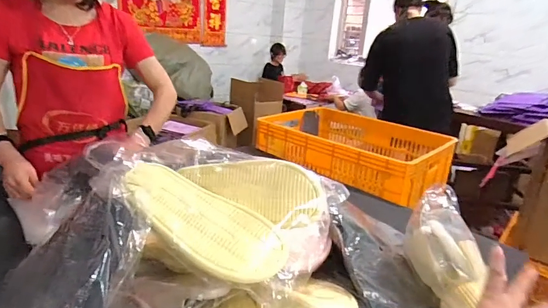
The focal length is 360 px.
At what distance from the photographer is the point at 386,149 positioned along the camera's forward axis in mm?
1616

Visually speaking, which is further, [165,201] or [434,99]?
[434,99]

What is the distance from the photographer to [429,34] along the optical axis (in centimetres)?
194.4

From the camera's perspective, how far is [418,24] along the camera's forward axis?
1967 mm

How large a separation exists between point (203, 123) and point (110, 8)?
186.4 cm

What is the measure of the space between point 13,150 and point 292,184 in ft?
2.432

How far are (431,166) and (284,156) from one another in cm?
53.4

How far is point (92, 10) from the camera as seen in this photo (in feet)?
3.246

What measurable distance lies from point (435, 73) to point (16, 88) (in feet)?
6.204

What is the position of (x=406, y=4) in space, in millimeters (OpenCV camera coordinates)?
(738, -833, 2018)

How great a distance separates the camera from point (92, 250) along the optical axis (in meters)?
0.441

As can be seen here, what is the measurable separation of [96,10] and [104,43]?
9.2 centimetres

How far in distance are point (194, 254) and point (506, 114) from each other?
219.8 cm

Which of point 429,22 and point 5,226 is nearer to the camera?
point 5,226

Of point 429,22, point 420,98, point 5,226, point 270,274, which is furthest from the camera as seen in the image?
point 420,98

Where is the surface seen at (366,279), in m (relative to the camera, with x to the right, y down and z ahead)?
(0.137, 0.185, 0.534)

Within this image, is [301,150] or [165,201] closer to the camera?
[165,201]

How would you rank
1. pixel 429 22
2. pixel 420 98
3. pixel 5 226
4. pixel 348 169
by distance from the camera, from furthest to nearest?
pixel 420 98 > pixel 429 22 > pixel 348 169 > pixel 5 226

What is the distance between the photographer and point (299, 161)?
1.353m

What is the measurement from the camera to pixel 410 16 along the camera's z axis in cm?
202.0

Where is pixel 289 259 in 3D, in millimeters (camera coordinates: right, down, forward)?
(20, 139, 479)

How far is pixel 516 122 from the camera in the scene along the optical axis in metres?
2.035

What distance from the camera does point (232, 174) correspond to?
0.556 metres
